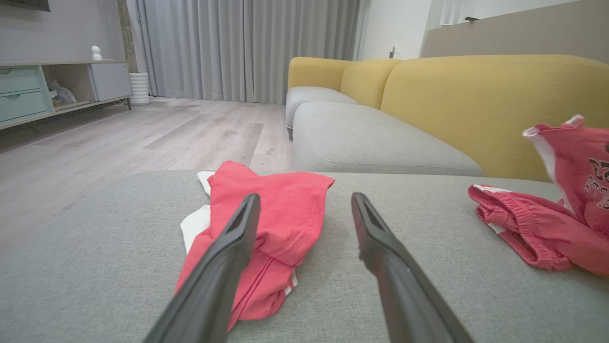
* **the surface at (256, 41) camera range (m):** 3.2
* **less depth (the surface at (122, 27) vs the surface at (304, 95)):** surface at (304, 95)
* **distance from camera to the surface at (381, 150) (m):** 0.7
